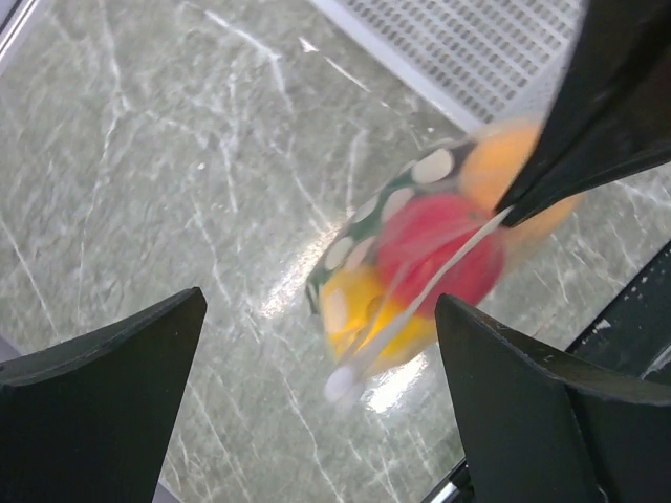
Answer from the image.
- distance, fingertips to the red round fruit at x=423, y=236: 4.8 in
